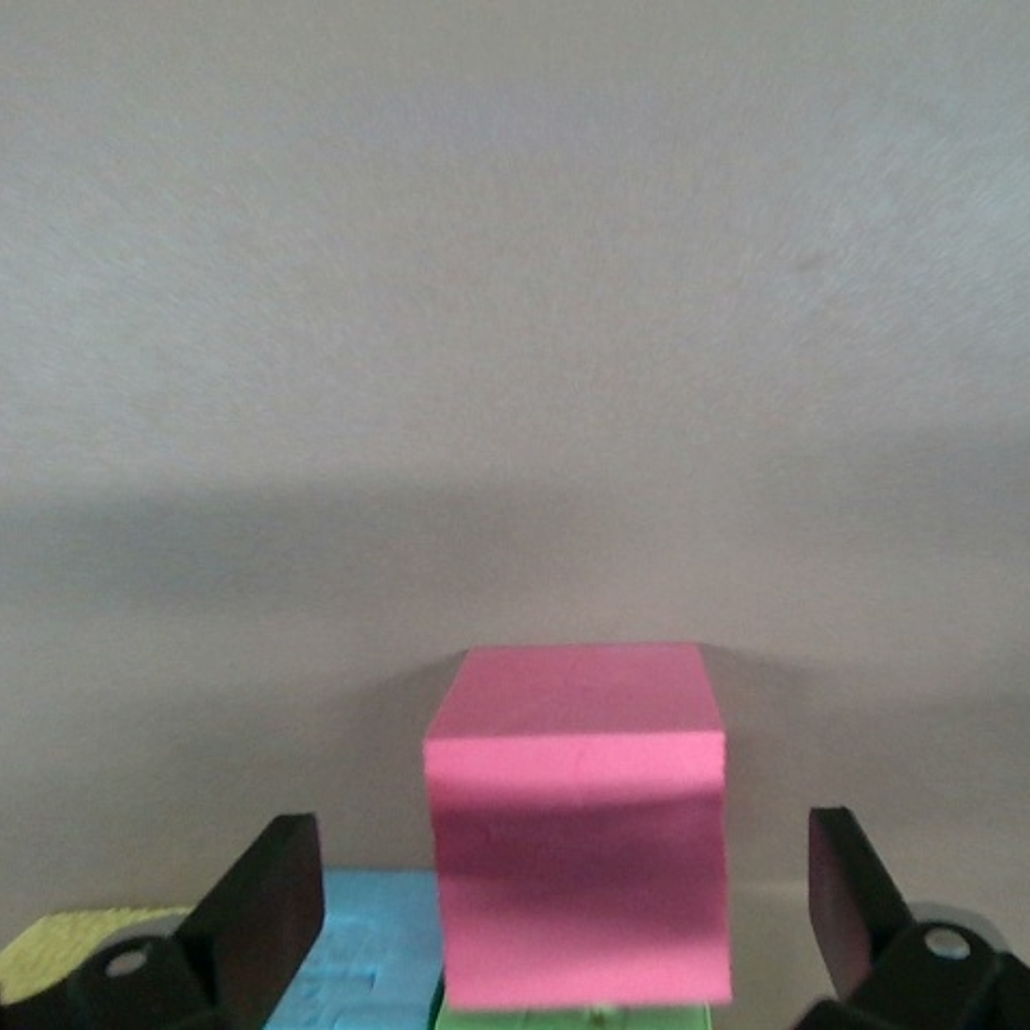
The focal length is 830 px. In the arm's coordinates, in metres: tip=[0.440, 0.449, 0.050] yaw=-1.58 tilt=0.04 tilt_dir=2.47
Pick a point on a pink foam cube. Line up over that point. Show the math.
Pink foam cube: pixel (578, 818)
Spot straight below the gripper: (568, 819)
Error right in the image ≈ 0.002 m
Error up in the image ≈ 0.000 m
Image right, in the arm's axes = (cos(yaw), sin(yaw)) = (cos(-1.58), sin(-1.58)) = (-0.009, -1.000)
Image up, in the arm's axes = (-sin(yaw), cos(yaw)) = (1.000, -0.009)
Move = error right × image right + error up × image up = 0.002 × (-0.009, -1.000) + 0.000 × (1.000, -0.009) = (0.000, -0.002) m
Goal = tip + move = (0.440, 0.449) + (0.000, -0.002) = (0.440, 0.447) m
Length of the move = √(0.000² + (-0.002)²) = 0.002 m
Lined up before moving (within 0.02 m)? 0.002 < 0.02, so yes
